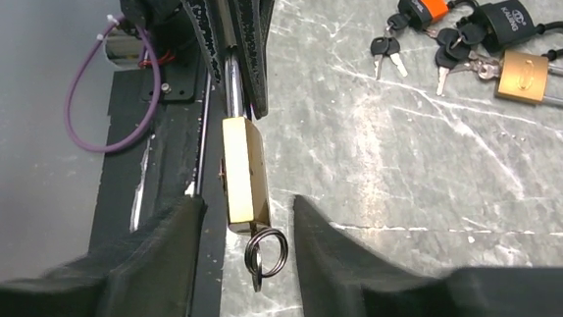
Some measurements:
<question>The padlock seen at x=525, y=73 sideways from the fingers: how far (m)? Roughly is fine.</question>
<answer>right: 0.30 m</answer>
<question>The thin key seen at x=393, y=45 sideways from the fingers: how far (m)? Roughly is fine.</question>
<answer>right: 0.17 m</answer>
<question>What is the forward (approach-axis) distance from the jaw tips to the padlock seen at x=525, y=73 (m)? Roughly is fine.</question>
<answer>0.26 m</answer>
<question>What advance is still needed to bring the fingertips level with the thin key seen at x=393, y=45 (m)? Roughly is fine.</question>
<answer>0.32 m</answer>
